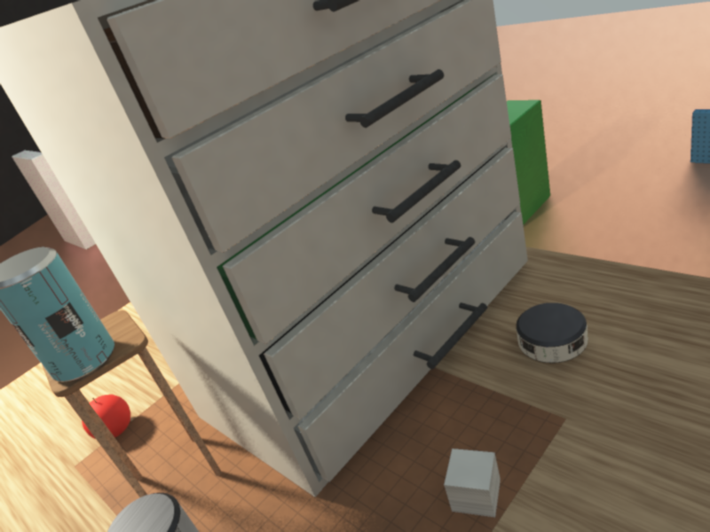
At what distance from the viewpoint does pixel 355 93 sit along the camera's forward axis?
1.781 ft

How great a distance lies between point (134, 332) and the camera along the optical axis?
60.3 cm

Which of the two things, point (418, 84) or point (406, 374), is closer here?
point (418, 84)

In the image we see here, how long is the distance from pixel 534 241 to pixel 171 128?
183.7cm

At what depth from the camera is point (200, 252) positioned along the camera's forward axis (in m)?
0.466

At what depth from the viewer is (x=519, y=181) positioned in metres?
2.097

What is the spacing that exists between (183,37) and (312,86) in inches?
5.06

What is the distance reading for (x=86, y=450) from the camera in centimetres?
79.9

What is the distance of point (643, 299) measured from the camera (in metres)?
0.751

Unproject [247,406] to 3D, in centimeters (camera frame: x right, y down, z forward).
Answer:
(-11.6, 15.2, 60.8)

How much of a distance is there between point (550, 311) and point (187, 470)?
1.662 ft

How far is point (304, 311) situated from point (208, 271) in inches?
4.86

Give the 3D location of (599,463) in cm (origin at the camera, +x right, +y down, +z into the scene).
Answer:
(24.8, 20.0, 57.1)

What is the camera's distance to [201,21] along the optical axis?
418 millimetres

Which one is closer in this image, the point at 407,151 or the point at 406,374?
the point at 407,151

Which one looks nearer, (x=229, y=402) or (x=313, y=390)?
(x=313, y=390)

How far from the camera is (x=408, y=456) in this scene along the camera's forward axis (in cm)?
64.1
